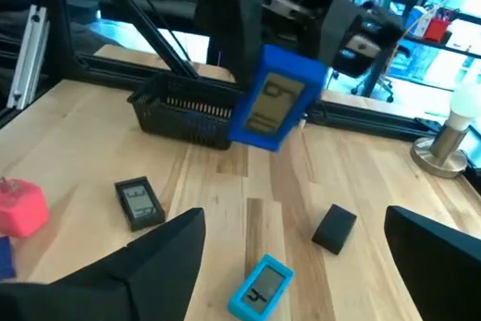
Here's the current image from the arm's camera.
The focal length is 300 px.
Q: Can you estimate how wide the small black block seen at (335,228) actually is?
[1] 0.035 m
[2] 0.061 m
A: [1]
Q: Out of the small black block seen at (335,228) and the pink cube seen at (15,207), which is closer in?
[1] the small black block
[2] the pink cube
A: [2]
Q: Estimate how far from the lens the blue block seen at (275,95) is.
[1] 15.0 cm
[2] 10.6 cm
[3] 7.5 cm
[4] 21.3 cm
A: [1]
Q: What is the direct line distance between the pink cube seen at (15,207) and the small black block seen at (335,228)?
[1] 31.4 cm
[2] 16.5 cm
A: [1]
